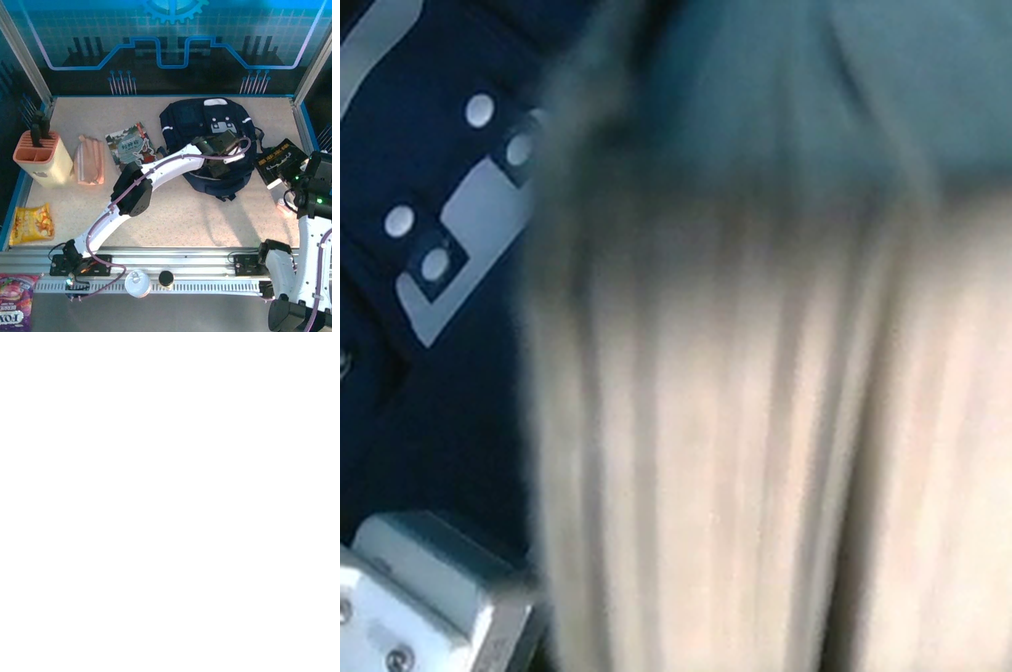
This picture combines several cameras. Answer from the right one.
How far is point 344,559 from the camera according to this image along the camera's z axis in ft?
0.760

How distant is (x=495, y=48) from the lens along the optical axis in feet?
1.504

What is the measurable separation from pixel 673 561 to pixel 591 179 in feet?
0.062

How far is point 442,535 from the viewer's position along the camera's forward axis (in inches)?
9.39

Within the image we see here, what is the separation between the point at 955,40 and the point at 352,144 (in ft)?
1.552

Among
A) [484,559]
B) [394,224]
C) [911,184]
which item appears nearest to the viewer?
[911,184]

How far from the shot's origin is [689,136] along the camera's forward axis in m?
0.052

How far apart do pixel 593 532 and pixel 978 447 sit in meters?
0.019

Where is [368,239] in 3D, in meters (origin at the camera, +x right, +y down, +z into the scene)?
(-0.132, -0.042, 0.474)

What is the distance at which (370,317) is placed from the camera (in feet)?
1.517

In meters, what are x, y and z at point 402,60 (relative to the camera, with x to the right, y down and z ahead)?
(-0.123, -0.126, 0.493)

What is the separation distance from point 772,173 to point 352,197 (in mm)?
466

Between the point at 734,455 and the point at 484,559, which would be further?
the point at 484,559

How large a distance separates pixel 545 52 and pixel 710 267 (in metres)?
0.411

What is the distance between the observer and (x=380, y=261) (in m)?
0.465

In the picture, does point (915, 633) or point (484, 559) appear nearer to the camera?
point (915, 633)

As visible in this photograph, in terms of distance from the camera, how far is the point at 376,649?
226 mm

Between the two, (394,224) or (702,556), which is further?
(394,224)

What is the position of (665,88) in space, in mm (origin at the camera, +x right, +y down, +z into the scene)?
(0, -13, 56)

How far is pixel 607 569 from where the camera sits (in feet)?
0.173

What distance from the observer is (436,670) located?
0.219m

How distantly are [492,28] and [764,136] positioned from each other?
0.438 m

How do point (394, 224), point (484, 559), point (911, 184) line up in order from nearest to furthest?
point (911, 184)
point (484, 559)
point (394, 224)
